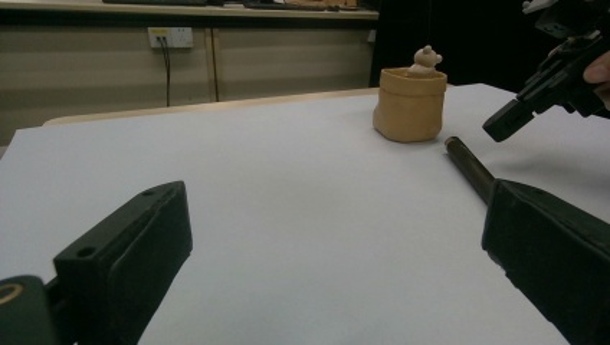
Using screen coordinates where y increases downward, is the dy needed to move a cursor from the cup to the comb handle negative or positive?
positive
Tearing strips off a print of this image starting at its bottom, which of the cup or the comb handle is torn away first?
the comb handle
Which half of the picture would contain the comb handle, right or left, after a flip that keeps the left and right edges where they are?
right
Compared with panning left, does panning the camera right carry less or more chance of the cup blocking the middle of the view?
more
